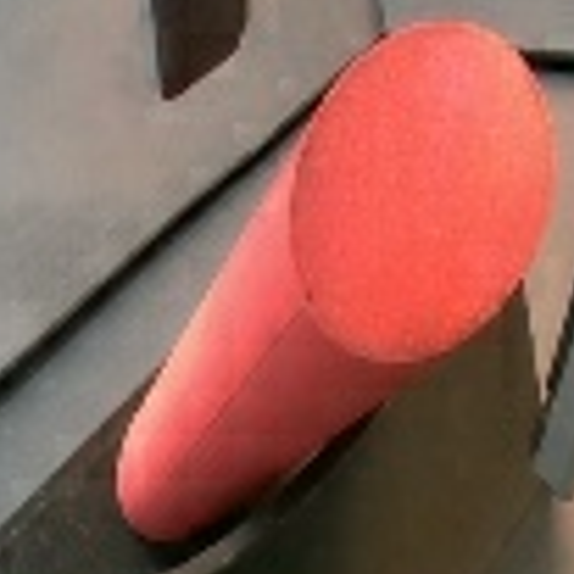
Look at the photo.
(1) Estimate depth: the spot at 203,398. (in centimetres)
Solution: 17.3 cm.
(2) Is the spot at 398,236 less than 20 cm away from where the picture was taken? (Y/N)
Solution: Y.
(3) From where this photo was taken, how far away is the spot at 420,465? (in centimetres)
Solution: 19.7 cm.
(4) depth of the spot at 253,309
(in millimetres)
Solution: 141 mm.
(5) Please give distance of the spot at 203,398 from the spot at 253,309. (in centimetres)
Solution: 3.7 cm.
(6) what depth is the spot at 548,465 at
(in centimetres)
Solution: 13.1 cm.
